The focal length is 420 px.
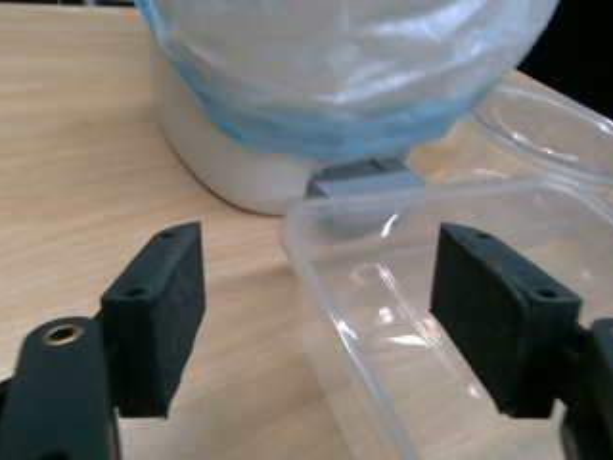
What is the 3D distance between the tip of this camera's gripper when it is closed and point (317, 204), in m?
0.053

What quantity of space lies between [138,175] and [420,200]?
0.165 m

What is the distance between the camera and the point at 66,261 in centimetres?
19.1

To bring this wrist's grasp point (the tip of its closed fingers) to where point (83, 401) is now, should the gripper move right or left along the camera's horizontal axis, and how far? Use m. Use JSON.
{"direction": "left", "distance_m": 0.031}

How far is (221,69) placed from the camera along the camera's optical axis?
0.591 ft

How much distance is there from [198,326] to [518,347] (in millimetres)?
66

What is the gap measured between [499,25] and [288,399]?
0.197 metres

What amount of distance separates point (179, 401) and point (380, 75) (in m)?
0.160

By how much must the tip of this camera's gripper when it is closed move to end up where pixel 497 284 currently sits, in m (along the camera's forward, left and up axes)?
(-0.035, -0.033, -0.002)

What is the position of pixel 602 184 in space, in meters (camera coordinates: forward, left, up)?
(0.231, -0.158, 0.024)

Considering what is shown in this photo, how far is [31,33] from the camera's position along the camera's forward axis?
0.353m

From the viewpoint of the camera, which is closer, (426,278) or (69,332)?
(69,332)

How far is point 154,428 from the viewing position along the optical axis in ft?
0.487

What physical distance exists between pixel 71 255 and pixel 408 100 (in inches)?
7.07

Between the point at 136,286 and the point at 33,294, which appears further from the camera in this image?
the point at 33,294

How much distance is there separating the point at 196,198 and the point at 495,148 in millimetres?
178

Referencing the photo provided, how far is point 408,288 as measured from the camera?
0.755 feet

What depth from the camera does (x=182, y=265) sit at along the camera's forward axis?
0.281 ft

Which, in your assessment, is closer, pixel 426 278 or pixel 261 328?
pixel 261 328

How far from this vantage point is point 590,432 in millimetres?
65

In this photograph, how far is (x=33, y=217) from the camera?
0.206m

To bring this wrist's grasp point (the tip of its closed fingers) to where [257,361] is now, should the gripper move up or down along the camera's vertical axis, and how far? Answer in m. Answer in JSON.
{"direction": "down", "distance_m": 0.049}

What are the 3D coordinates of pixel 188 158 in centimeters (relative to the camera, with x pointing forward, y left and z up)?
(25.1, 7.2, 4.4)

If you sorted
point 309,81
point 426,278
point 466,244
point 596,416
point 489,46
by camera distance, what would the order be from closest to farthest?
point 596,416 < point 466,244 < point 309,81 < point 489,46 < point 426,278

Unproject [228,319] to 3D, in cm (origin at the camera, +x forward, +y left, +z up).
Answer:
(19.0, 3.6, -4.1)

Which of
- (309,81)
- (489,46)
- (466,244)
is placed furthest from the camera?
(489,46)

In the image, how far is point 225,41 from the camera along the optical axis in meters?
0.170
